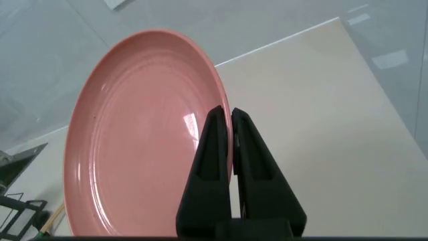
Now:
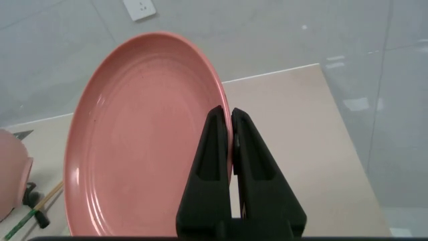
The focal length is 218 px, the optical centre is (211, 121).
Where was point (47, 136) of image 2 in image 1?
[58, 148]
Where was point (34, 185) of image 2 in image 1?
[45, 202]
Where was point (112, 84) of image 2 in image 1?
moved
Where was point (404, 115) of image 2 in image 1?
out of view
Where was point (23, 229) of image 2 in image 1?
out of view
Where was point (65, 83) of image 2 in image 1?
[64, 91]
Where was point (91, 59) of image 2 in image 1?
[82, 62]
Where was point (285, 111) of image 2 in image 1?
[301, 84]
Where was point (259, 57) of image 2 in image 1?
[262, 25]
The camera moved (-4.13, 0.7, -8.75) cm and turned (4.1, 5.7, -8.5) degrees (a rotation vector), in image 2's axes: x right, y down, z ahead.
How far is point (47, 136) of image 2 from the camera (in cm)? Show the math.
Match in image 1: (58, 148)
Lens distortion: small
Without the rotation = (58, 148) rotated by (-4.1, -5.7, 8.5) degrees = (18, 140)
Parallax in x = 18 − 47 = -29 px
Pixels from centre = 18 − 211 = -193 px
Depth = (focal length × move right − pixels from centre × move ahead) ÷ parallax = (218 × (-4.13) − (-193) × (-8.75)) ÷ (-29) = (-900.34 − 1688.75) ÷ (-29) = -2589.09 ÷ (-29) = 89.3 cm
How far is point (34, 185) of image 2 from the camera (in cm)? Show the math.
Match in image 1: (45, 202)
Lens distortion: small
Without the rotation = (45, 202) rotated by (-4.1, -5.7, 8.5) degrees = (-11, 198)
Parallax in x = -11 − 34 = -45 px
Pixels from centre = -11 − 211 = -222 px
Depth = (focal length × move right − pixels from centre × move ahead) ÷ parallax = (218 × (-4.13) − (-222) × (-8.75)) ÷ (-45) = (-900.34 − 1942.5) ÷ (-45) = -2842.84 ÷ (-45) = 63.2 cm
